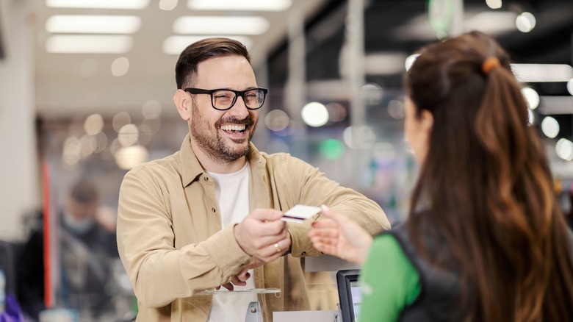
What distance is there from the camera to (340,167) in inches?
433

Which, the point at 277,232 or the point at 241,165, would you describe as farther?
the point at 241,165

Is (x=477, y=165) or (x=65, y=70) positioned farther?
(x=65, y=70)

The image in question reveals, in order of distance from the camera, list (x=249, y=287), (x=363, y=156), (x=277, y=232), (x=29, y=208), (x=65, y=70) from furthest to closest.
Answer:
(x=65, y=70) → (x=363, y=156) → (x=29, y=208) → (x=249, y=287) → (x=277, y=232)

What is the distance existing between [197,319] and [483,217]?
970 millimetres

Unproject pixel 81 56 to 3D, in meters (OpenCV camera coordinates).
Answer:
(-3.68, -1.87, 13.62)

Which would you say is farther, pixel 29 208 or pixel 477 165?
pixel 29 208

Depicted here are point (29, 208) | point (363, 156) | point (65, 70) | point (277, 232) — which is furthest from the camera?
point (65, 70)

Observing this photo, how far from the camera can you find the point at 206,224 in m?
2.19

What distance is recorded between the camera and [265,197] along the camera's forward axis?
2.30 metres

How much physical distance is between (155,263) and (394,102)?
8.19m

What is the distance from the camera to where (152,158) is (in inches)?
571

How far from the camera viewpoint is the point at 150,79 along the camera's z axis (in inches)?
637

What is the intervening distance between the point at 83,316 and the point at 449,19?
4183 millimetres

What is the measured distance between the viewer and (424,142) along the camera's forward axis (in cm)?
139

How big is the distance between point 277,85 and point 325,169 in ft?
17.2

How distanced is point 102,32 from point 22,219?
4.91 metres

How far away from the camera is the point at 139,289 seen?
6.39 feet

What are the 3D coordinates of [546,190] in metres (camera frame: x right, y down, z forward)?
(0.46, 0.05, 1.33)

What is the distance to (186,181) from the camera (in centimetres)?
223

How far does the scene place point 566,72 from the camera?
34.5 feet

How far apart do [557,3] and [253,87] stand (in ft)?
27.3

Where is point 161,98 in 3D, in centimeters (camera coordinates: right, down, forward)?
(-270, -135, 1644)
